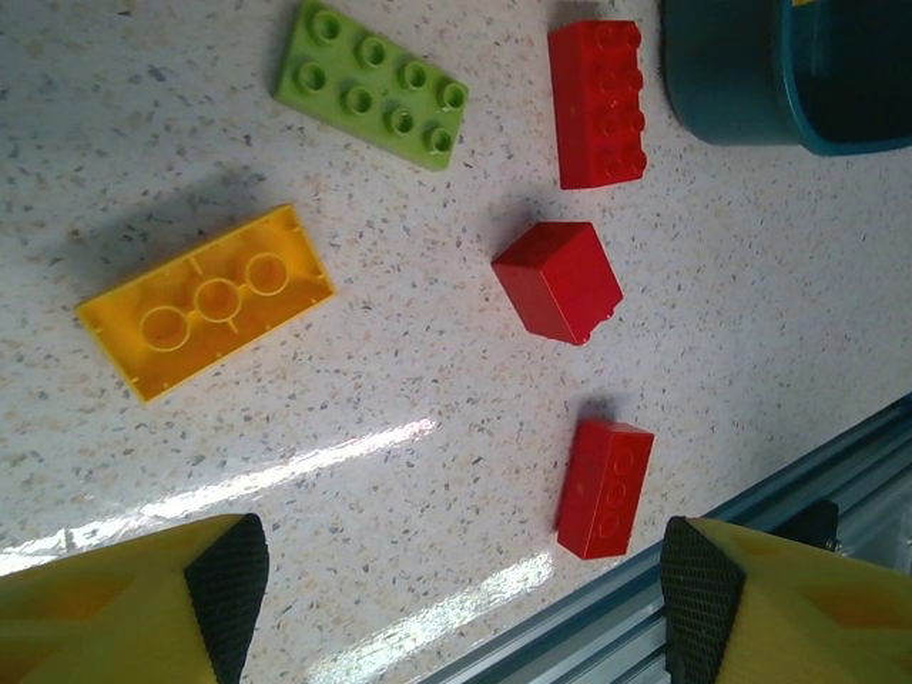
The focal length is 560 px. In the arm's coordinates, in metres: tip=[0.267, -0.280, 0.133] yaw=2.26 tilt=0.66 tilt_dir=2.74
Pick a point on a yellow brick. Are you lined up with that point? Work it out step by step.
Yellow brick: pixel (207, 299)
Where the gripper would land if it went straight down: (268, 386)
Offset right in the picture ≈ -0.021 m
Offset up in the picture ≈ 0.033 m
Picture right, in the arm's axes = (cos(yaw), sin(yaw)) = (cos(2.26), sin(2.26)) = (-0.636, 0.772)
Picture up, in the arm's axes = (-sin(yaw), cos(yaw)) = (-0.772, -0.636)
Move = offset right × picture right + offset up × picture up = -0.021 × (-0.636, 0.772) + 0.033 × (-0.772, -0.636) = (-0.012, -0.037) m
New position = tip + move = (0.267, -0.280) + (-0.012, -0.037) = (0.255, -0.317) m
Length of the move = √((-0.012)² + (-0.037)²) = 0.039 m
Lined up (within 0.02 m)? 0.039 ≥ 0.02, so no
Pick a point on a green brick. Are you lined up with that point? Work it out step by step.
Green brick: pixel (375, 83)
Where the gripper would land if it went straight down: (268, 386)
Offset right in the picture ≈ 0.038 m
Offset up in the picture ≈ 0.101 m
Picture right, in the arm's axes = (cos(yaw), sin(yaw)) = (cos(2.26), sin(2.26)) = (-0.636, 0.772)
Picture up, in the arm's axes = (-sin(yaw), cos(yaw)) = (-0.772, -0.636)
Move = offset right × picture right + offset up × picture up = 0.038 × (-0.636, 0.772) + 0.101 × (-0.772, -0.636) = (-0.102, -0.035) m
New position = tip + move = (0.267, -0.280) + (-0.102, -0.035) = (0.165, -0.315) m
Length of the move = √((-0.102)² + (-0.035)²) = 0.108 m
Lined up (within 0.02 m)? 0.108 ≥ 0.02, so no
